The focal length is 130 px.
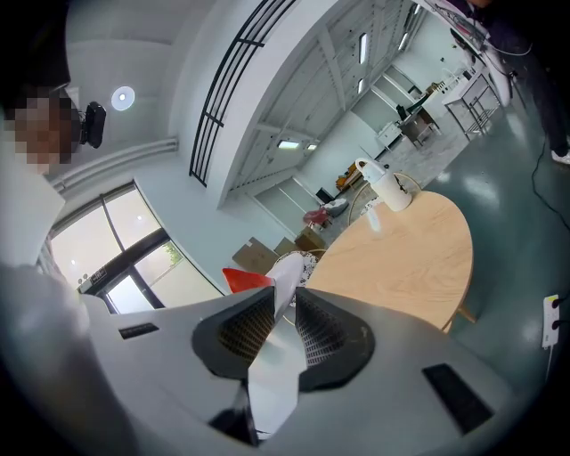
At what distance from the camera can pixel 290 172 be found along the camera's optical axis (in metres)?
5.66

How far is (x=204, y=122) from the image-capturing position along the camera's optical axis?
6.553ft

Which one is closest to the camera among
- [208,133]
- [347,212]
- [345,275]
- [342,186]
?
[345,275]

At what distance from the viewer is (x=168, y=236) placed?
2.12 metres

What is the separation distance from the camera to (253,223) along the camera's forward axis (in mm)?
3217

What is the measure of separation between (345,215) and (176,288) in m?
4.24

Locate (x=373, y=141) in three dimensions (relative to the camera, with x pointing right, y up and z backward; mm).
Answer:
(3321, 3057, -4053)

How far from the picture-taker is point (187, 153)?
8.816 feet

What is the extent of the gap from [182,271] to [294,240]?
8.637 ft

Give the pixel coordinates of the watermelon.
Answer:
[248,280]

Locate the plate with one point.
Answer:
(288, 283)

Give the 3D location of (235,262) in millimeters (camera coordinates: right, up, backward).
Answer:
(-885, -711, -2270)

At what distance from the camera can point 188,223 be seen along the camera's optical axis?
233.6 centimetres

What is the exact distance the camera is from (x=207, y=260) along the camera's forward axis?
2181mm

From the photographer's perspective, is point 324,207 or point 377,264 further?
point 324,207

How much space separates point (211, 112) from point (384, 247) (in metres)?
3.03

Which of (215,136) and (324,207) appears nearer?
(215,136)

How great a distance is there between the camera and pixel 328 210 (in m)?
4.20

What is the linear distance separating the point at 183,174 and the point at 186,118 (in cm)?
137.6
